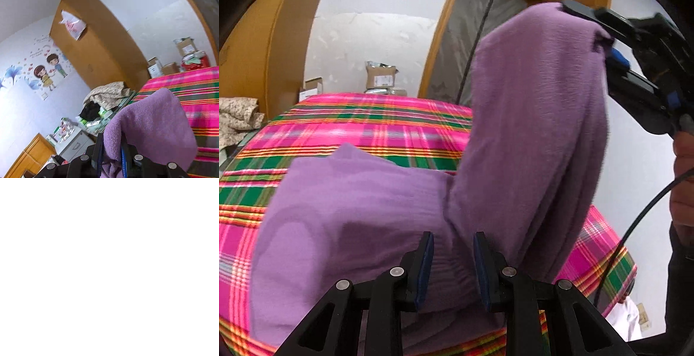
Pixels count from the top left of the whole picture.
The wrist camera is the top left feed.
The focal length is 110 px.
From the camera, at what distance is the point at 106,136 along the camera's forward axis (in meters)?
0.099

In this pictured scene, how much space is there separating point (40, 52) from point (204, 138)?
6.647 feet

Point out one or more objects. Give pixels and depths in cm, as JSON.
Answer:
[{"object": "wooden wardrobe", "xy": [94, 43], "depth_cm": 114.9}]

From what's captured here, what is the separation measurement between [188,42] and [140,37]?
65.3 centimetres

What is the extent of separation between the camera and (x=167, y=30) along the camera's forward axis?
1.064m

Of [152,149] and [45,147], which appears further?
[45,147]

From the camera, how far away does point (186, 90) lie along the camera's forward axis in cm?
40.8

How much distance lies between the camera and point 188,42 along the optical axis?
883mm

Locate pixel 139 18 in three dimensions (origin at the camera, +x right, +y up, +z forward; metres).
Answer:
(0.377, 0.924, 1.190)

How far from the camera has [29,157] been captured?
93.1 centimetres

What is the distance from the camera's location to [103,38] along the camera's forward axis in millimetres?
1128

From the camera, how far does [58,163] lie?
96.1 cm

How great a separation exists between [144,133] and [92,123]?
37.95 inches

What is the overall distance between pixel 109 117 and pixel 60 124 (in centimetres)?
90.6

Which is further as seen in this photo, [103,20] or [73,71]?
[73,71]

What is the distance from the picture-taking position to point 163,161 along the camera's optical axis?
0.112 m

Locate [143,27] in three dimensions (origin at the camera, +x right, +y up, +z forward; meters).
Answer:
(0.428, 0.822, 1.239)
